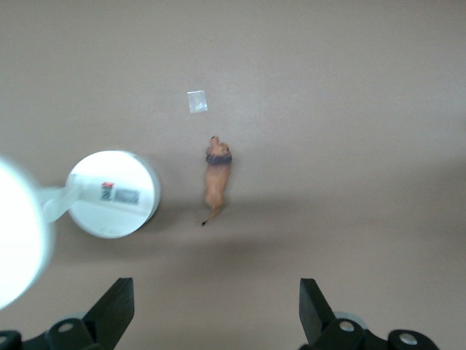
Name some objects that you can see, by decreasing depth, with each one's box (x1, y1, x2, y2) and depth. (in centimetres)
1. clear plastic square: [187, 90, 208, 113]; 40.1 cm
2. white desk lamp: [0, 151, 161, 309]; 38.4 cm
3. brown lion figurine: [202, 136, 232, 226]; 33.8 cm

